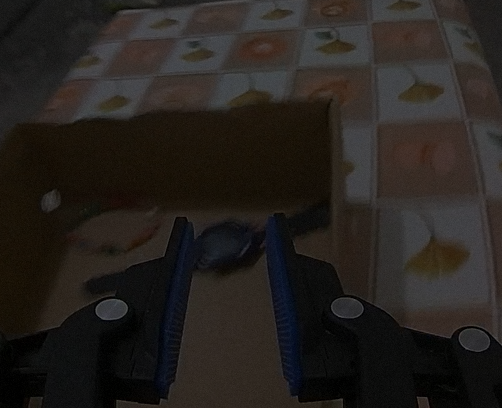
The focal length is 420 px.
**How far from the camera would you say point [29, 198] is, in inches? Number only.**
13.4

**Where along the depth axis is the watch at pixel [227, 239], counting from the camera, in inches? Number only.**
11.9

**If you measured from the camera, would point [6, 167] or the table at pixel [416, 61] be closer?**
point [6, 167]

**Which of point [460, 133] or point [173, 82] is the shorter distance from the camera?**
point [460, 133]

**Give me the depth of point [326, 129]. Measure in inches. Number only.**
10.1

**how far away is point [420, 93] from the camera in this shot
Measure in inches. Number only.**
14.3

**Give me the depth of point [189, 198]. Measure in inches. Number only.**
12.8

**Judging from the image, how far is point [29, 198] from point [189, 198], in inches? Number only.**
6.0

